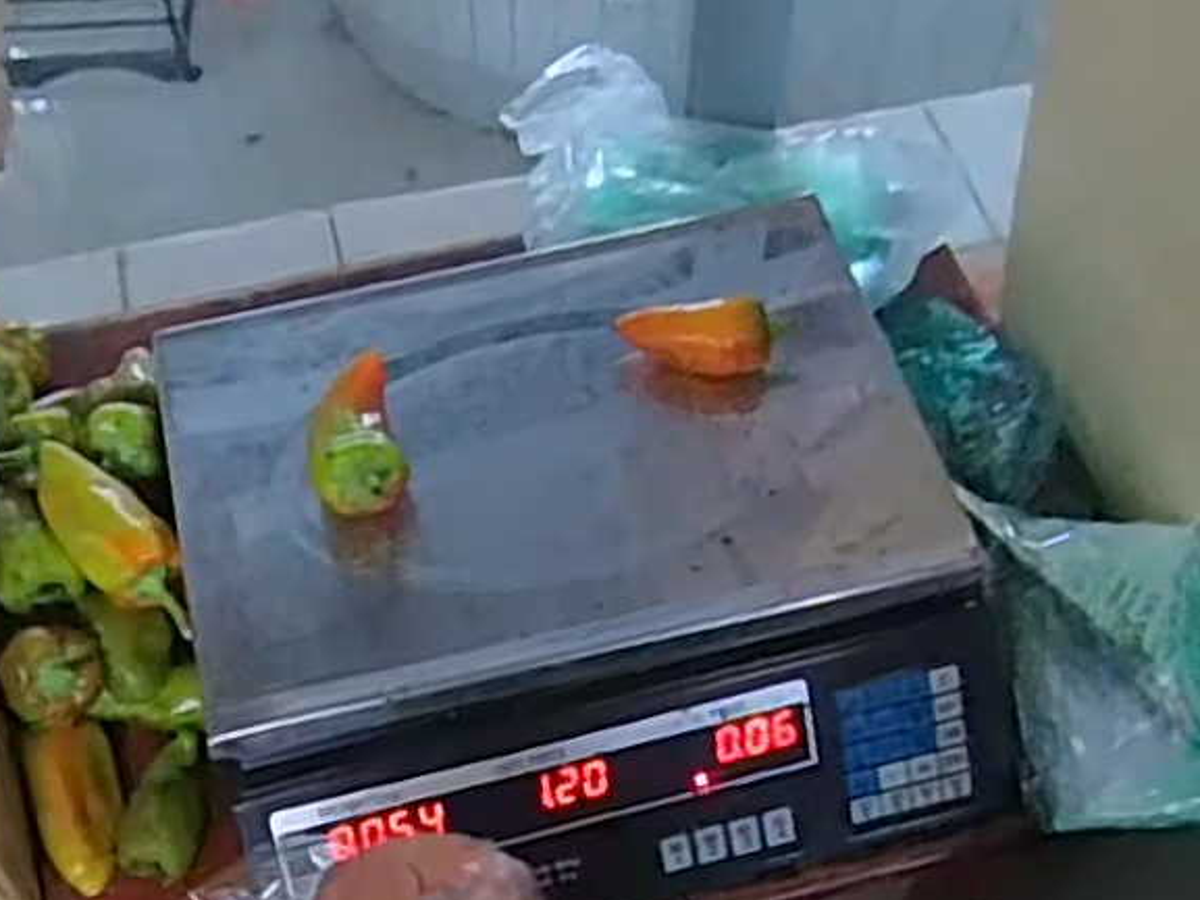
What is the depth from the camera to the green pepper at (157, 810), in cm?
63.2
